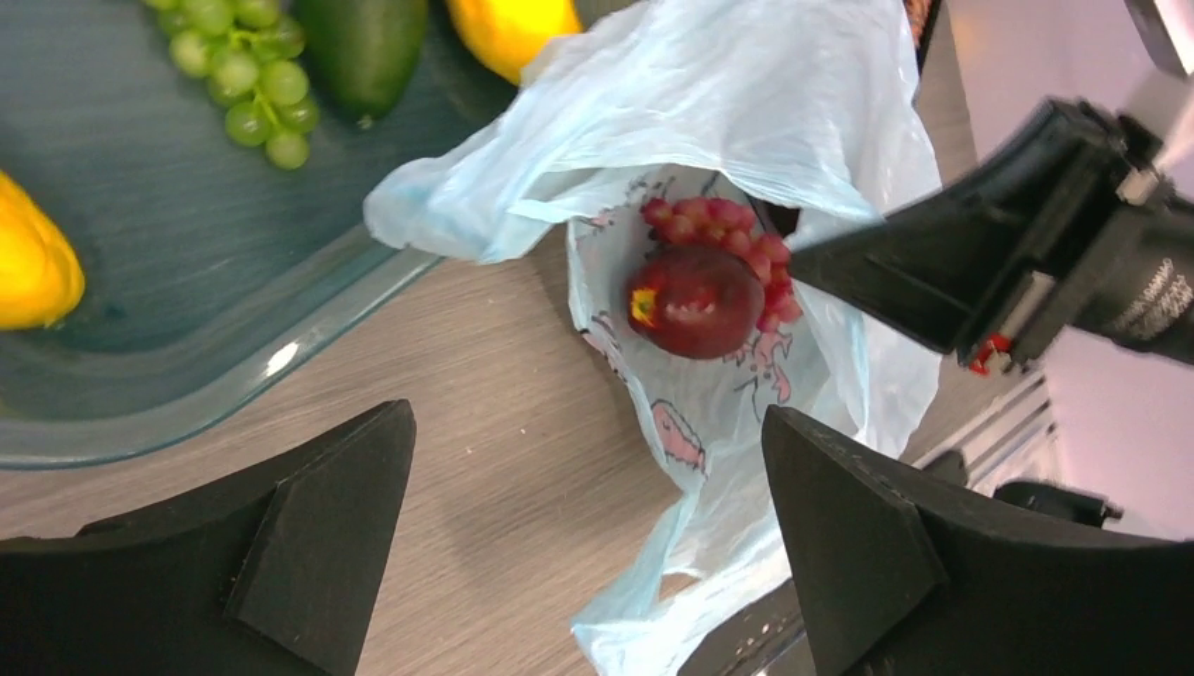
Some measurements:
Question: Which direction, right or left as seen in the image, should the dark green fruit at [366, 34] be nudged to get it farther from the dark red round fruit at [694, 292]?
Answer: Left

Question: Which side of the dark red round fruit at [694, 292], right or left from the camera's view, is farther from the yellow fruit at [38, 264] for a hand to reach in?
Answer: Right

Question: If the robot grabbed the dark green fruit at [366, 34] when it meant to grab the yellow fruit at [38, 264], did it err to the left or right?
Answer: Right

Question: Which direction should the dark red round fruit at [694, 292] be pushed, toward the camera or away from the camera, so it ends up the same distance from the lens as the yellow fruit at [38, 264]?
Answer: Toward the camera

